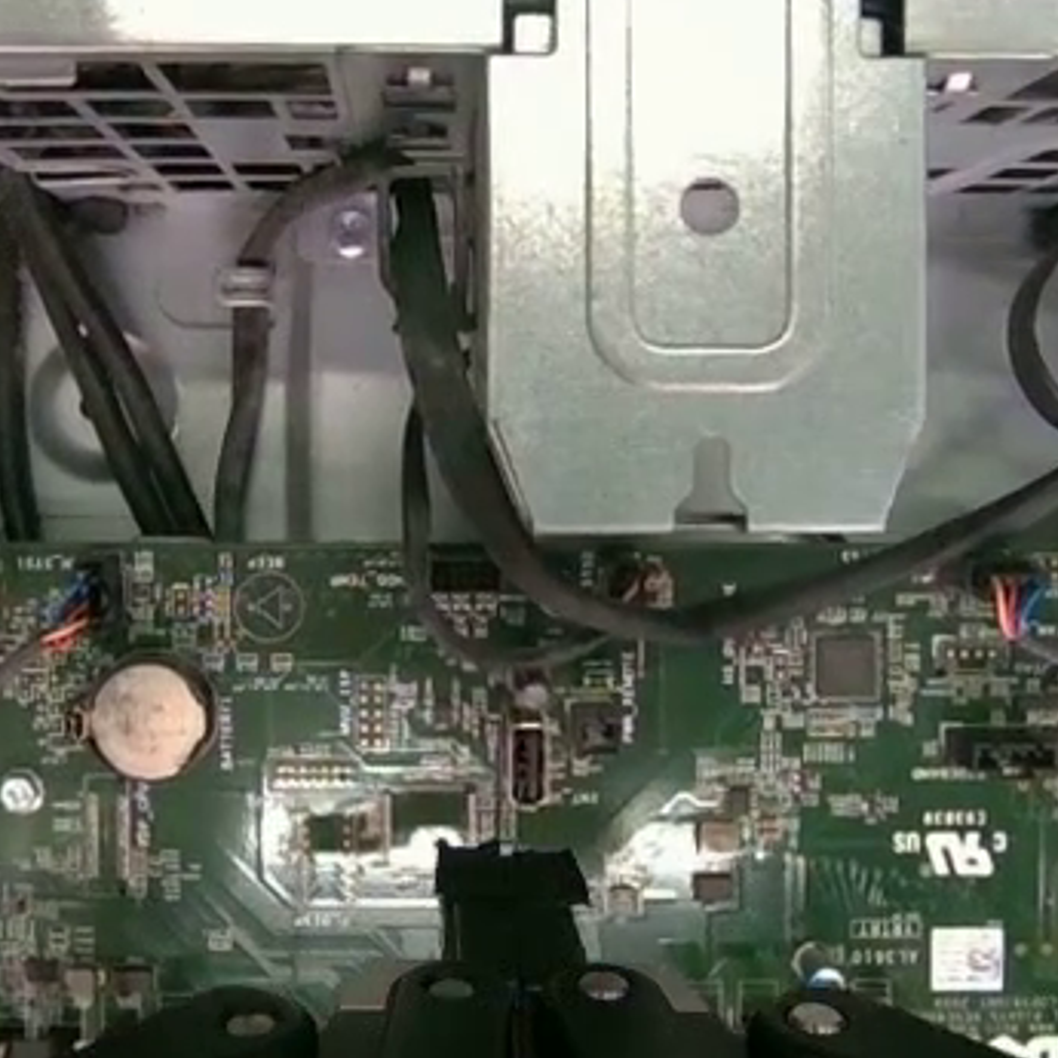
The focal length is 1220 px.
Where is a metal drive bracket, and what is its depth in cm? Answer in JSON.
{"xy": [700, 357], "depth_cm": 13.4}
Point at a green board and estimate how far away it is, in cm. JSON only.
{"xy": [789, 805], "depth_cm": 21.8}
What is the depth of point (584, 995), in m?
0.113
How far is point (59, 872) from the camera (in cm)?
21.7
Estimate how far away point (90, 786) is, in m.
0.217
